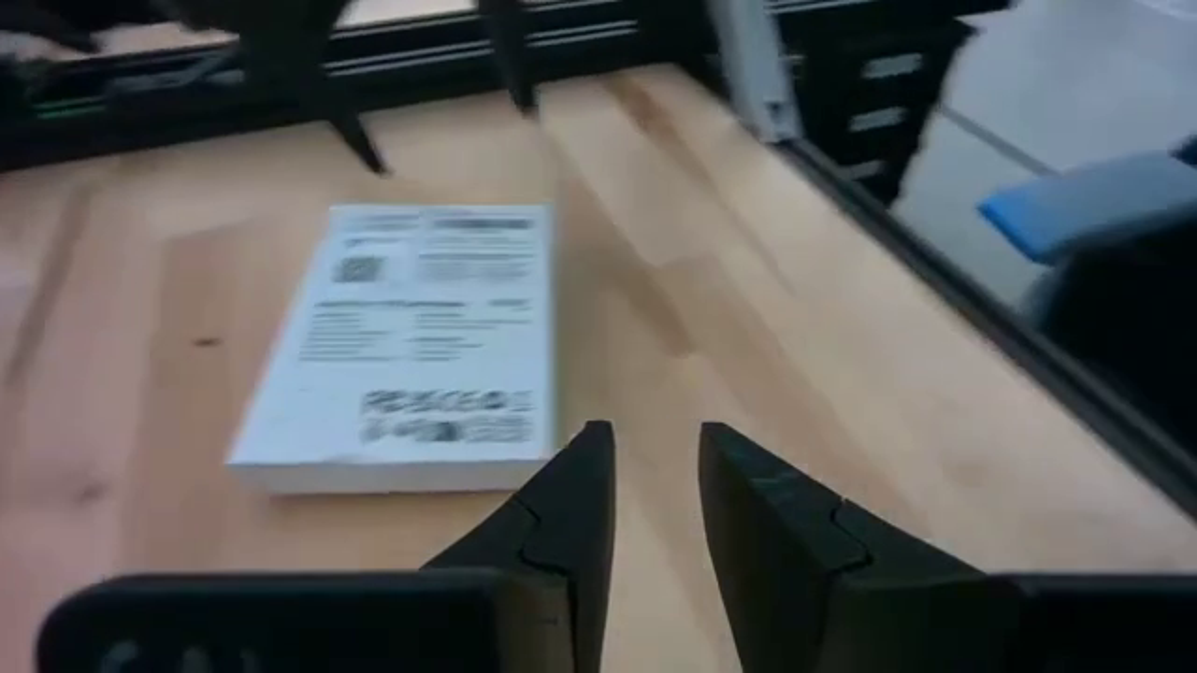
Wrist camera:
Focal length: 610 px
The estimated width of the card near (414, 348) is 0.087 meters.
